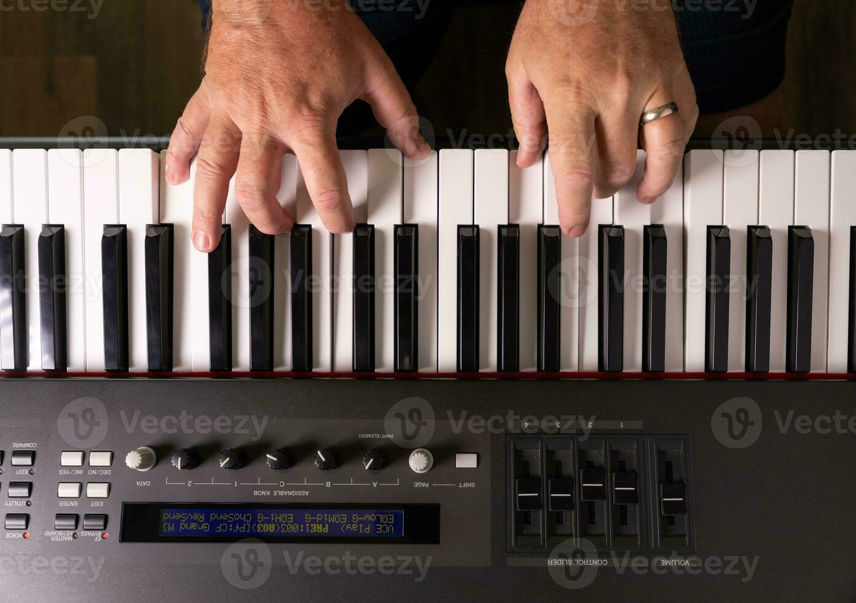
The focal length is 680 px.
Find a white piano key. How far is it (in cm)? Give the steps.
Pixel: (136, 221)
Endpoints: (136, 370), (138, 149)
Size in pixels = sqrt((138 - 136)^2 + (370 - 149)^2) = 221 px
True size ≈ 14.5 cm
Depth = focal length * true size / size in pixels = 680 * 14.5 / 221 = 44.6 cm
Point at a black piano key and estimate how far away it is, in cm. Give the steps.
Pixel: (364, 298)
Endpoints: (364, 224), (364, 370)
Size in pixels = 370 - 224 = 146 px
True size ≈ 9.3 cm
Depth = focal length * true size / size in pixels = 680 * 9.3 / 146 = 43.3 cm
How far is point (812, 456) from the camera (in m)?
0.438
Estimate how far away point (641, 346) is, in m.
0.443
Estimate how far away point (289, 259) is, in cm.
44.0
